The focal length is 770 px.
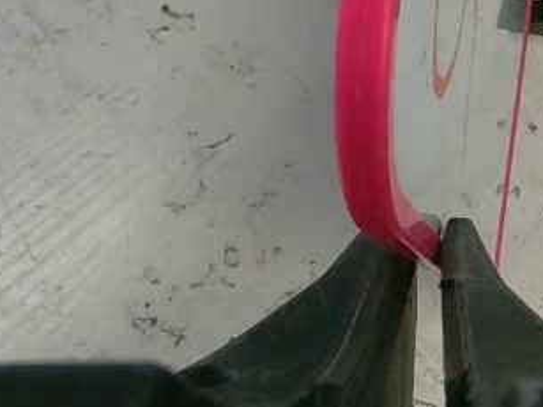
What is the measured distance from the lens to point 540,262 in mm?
377

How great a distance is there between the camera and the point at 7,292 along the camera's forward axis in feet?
1.04

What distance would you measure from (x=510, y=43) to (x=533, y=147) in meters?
0.06

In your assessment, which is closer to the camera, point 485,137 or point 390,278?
point 390,278

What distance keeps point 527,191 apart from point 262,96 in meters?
0.14

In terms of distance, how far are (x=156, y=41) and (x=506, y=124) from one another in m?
0.17

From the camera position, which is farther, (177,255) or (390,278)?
(177,255)

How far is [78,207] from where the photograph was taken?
1.073 feet

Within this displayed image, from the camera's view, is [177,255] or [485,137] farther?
[485,137]

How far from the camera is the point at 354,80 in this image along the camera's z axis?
0.08 m

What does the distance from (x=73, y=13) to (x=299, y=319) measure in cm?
26.9

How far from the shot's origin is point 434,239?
123 mm

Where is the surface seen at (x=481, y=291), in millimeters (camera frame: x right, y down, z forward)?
(28, 12, 99)

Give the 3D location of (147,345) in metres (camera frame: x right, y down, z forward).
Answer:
(-0.046, 0.056, 0.328)

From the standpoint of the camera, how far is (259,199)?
34.4 centimetres

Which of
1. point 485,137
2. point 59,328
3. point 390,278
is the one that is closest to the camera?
point 390,278

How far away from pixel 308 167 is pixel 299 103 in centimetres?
2.9

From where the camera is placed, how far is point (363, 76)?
78 millimetres

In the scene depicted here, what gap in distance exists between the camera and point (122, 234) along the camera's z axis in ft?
1.08

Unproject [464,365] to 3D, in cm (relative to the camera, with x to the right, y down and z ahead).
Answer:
(2.0, 1.7, 7.7)

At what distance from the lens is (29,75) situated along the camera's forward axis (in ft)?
1.08

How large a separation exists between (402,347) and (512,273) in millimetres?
276

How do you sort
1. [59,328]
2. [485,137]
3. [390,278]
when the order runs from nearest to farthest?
1. [390,278]
2. [59,328]
3. [485,137]
